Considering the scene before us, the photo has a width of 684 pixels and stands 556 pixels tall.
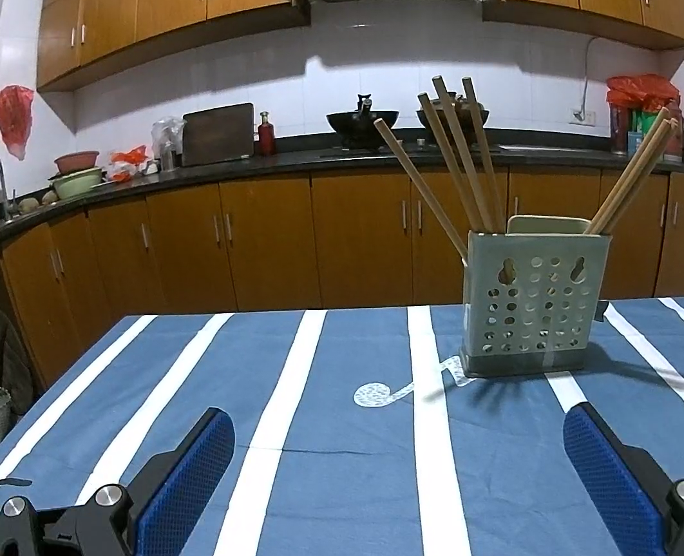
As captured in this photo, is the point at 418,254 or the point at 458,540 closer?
the point at 458,540

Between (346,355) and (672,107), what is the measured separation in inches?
86.07

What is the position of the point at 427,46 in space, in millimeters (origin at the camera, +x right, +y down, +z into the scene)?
(390, -1179, 1732)

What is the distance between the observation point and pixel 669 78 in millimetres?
1458

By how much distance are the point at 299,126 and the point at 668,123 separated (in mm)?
1910

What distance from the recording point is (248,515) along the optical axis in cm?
22.9

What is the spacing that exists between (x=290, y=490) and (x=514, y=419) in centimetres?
18.7

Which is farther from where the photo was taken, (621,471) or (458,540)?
(458,540)

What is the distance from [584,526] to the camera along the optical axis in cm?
17.8

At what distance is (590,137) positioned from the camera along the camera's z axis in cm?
174.9

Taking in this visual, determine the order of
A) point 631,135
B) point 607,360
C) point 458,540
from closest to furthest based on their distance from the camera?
point 458,540
point 607,360
point 631,135

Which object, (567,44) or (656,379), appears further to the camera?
(567,44)

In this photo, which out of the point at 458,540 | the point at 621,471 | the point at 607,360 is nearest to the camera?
the point at 621,471

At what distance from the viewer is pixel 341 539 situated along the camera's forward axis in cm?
20.7

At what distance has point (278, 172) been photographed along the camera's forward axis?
147.8 cm

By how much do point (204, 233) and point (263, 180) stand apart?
1.125 ft

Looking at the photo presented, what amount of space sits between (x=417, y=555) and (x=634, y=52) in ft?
8.354

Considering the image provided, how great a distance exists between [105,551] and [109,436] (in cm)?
31.5

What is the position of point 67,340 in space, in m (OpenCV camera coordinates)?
(-1.245, 0.256, 1.452)

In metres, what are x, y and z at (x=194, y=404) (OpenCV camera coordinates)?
(-0.144, 0.117, 0.347)

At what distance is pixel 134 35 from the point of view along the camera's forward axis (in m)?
1.497

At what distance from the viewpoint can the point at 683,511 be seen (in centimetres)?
4.7

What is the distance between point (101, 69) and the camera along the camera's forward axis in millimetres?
1744
